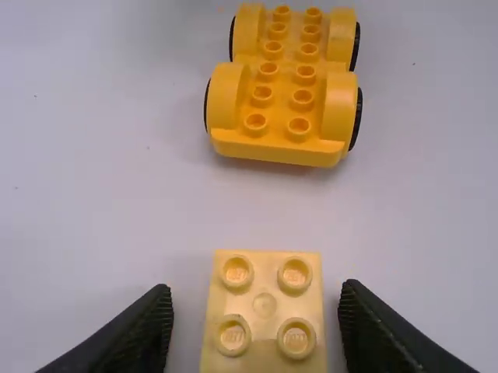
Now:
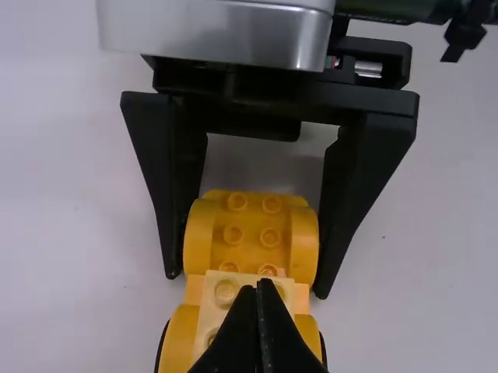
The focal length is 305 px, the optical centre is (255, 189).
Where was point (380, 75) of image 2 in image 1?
out of view
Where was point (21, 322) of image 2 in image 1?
[90, 106]
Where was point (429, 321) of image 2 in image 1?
[459, 125]
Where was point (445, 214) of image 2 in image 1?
[480, 56]
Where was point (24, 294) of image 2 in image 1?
[93, 91]
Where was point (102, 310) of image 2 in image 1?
[154, 102]
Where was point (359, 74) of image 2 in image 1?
out of view
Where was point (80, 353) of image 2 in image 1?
[134, 126]
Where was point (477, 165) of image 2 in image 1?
out of view
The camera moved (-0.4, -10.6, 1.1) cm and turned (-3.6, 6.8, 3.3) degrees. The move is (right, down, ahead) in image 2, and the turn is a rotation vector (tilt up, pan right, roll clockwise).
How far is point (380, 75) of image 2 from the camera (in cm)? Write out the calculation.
In image 1: out of view, so can't triangulate
Depth ≈ 10.7 cm
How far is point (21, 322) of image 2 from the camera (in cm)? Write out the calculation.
In image 1: (90, 106)
Lens distortion: small
Without the rotation = (90, 106) rotated by (3.6, -6.8, -3.3) degrees = (30, 89)
Parallax in y = 89 - 322 = -233 px
Pixels from centre = 89 - 189 = -100 px
Depth = (focal length * move down - pixels from centre * move ahead) / parallax = (305 * (-10.6) - (-100) * 1.1) / (-233) = (-3233 - (-110)) / (-233) = -3123 / (-233) = 13.4 cm
